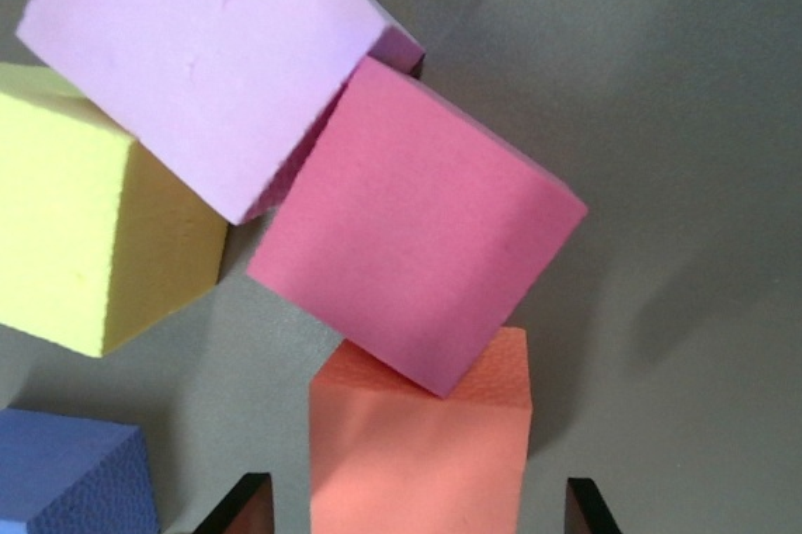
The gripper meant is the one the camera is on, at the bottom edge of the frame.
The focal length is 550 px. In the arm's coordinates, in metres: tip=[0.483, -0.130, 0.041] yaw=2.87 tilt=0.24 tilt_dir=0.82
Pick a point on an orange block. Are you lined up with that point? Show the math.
Orange block: at (417, 470)
Where the gripper would land: (419, 509)
Gap right in the image ≈ 0.002 m
Gap up in the image ≈ 0.021 m
Image right, in the arm's axes = (cos(yaw), sin(yaw)) = (cos(2.87), sin(2.87)) = (-0.963, 0.268)
Image up, in the arm's axes = (-sin(yaw), cos(yaw)) = (-0.268, -0.963)
Move = gap right × image right + gap up × image up = 0.002 × (-0.963, 0.268) + 0.021 × (-0.268, -0.963) = (-0.008, -0.020) m
New position = tip + move = (0.483, -0.130) + (-0.008, -0.020) = (0.475, -0.150) m
Length of the move = √((-0.008)² + (-0.020)²) = 0.022 m
Lined up (within 0.02 m)? 0.022 ≥ 0.02, so no
